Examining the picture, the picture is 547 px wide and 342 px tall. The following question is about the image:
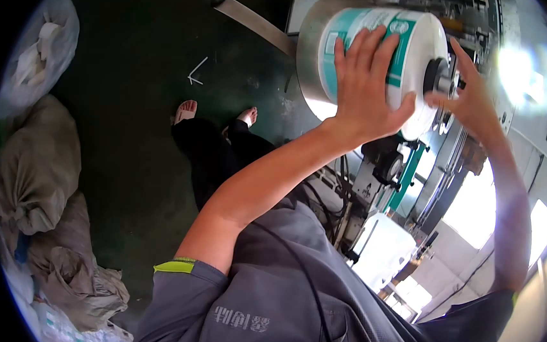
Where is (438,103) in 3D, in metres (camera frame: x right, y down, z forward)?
(0.235, -0.100, 0.197)

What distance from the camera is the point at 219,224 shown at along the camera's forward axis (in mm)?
266

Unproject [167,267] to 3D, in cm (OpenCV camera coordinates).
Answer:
(-13.6, 12.0, 20.1)

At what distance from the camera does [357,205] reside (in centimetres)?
108.3

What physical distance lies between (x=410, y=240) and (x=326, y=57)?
3.539 ft

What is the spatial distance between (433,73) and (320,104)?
231 millimetres

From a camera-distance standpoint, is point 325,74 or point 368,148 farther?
point 368,148

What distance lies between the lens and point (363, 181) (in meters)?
1.013

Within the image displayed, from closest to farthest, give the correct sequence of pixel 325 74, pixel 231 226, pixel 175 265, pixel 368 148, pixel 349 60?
pixel 175 265, pixel 349 60, pixel 231 226, pixel 325 74, pixel 368 148

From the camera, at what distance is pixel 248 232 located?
13.90 inches

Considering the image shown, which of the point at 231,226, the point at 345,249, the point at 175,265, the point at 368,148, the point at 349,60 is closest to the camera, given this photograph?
the point at 175,265

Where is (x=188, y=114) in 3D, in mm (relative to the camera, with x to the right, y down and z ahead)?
(-517, -336, 1079)

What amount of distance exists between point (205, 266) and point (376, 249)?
44.93 inches

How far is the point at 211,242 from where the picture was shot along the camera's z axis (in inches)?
9.66

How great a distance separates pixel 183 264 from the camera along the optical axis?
7.80 inches

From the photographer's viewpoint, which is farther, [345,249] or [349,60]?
[345,249]

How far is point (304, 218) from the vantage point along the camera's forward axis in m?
0.438

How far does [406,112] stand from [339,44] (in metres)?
0.146

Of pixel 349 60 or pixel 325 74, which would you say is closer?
pixel 349 60

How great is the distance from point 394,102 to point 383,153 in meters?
0.633

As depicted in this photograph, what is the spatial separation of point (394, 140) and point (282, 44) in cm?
75.4

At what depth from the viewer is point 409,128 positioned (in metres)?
0.269

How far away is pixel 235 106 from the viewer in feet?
4.024
